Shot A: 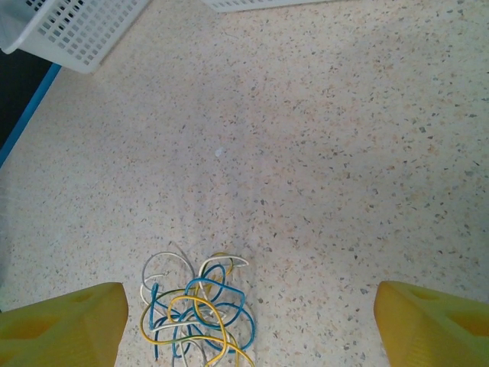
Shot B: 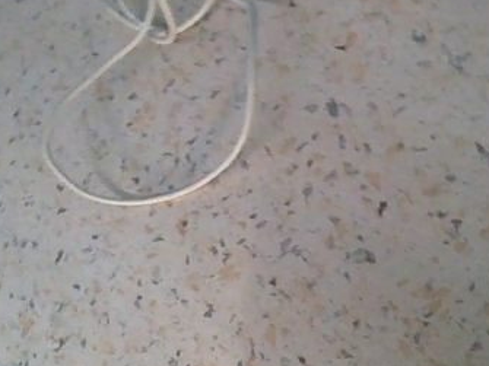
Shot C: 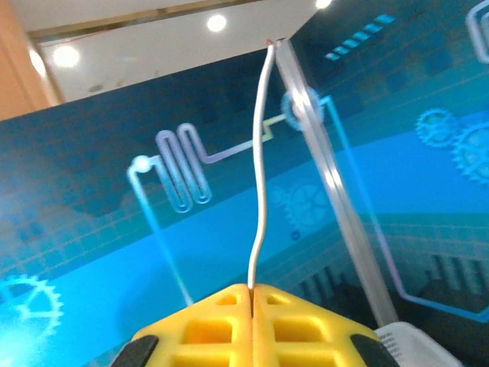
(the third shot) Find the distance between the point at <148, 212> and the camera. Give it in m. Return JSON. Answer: {"estimate_m": 0.719}
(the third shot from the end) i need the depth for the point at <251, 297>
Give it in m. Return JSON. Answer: {"estimate_m": 0.217}
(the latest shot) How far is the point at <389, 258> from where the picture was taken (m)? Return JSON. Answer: {"estimate_m": 0.850}
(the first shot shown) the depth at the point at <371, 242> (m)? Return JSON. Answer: {"estimate_m": 0.191}
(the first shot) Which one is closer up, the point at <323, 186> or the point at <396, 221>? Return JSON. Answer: {"estimate": "point at <396, 221>"}
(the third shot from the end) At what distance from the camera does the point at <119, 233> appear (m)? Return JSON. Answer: {"estimate_m": 0.311}
